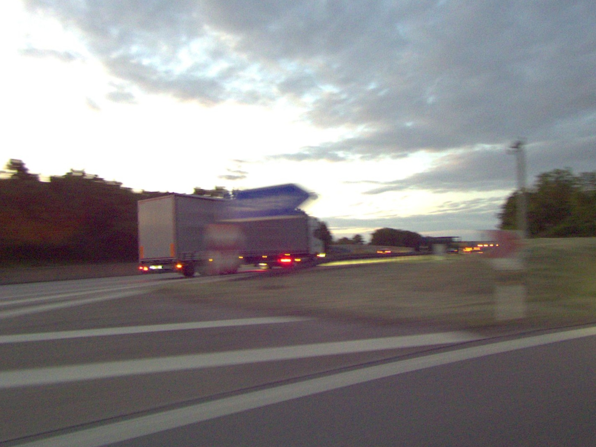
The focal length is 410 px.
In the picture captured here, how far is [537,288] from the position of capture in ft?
37.5

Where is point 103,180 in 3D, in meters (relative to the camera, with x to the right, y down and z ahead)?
(-33.38, -7.08, 69.33)

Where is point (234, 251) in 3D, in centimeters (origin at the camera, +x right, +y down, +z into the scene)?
(-159, 67, 1019)

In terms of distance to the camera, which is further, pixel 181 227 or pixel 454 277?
pixel 181 227

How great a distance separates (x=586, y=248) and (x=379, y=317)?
12.0 m

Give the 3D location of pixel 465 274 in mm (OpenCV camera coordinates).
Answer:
(4972, 1483, 12529)

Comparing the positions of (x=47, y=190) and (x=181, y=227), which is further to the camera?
(x=47, y=190)

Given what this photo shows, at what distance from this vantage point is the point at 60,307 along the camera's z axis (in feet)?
27.5

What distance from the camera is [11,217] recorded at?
164 feet

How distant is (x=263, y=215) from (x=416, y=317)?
574cm

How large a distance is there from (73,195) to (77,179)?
8.70 feet

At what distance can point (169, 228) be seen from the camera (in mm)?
18457

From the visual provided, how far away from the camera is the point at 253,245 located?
2434 cm

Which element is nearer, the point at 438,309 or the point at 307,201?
the point at 438,309

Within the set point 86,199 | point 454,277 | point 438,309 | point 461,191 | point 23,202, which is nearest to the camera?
point 461,191

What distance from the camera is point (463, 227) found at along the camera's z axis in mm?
8217

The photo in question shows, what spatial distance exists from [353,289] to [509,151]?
3122cm

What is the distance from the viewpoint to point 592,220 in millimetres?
74723

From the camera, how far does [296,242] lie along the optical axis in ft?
95.6

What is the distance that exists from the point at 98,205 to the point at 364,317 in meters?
59.6

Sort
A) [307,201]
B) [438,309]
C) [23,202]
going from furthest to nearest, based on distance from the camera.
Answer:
[23,202], [307,201], [438,309]

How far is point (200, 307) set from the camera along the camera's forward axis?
8.56m

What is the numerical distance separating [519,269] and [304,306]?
7727mm
